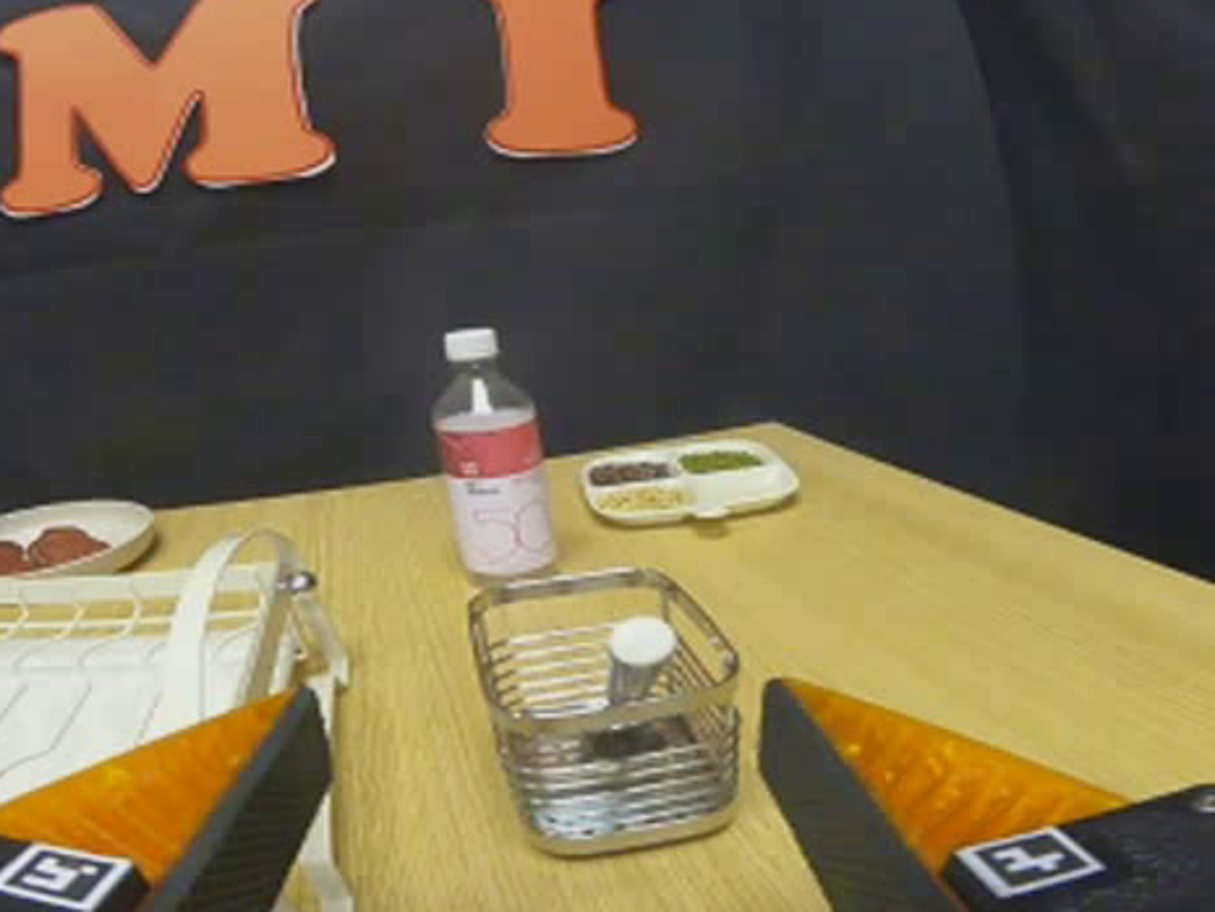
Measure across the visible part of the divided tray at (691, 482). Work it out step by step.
True span ≈ 15.2 cm
Edges: (584, 493), (795, 471)
Apparent span = √((795 − 584)² + (493 − 471)²) = 212 px
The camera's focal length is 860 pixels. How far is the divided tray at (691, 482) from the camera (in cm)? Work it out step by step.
Depth = focal length × true span / apparent span = 860 × 15.2 / 212 = 61.7 cm
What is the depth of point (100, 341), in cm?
74.5
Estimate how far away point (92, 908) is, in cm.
6.3
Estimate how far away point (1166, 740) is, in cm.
22.2
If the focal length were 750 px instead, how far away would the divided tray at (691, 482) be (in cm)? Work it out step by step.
Depth = focal length × true span / apparent span = 750 × 15.2 / 212 = 53.8 cm
